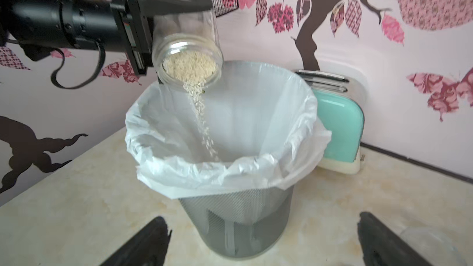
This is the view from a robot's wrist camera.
1. Could the gripper sweep through the whole left half of the photo and hit the teal toaster?
no
2. If a banner gradually covered the image from the top down, which of the teal toaster or the white bin liner would be hidden first?
the teal toaster
3. If this photo were printed as a transparency, would the teal toaster appear on the right or left when viewed face-down?
left
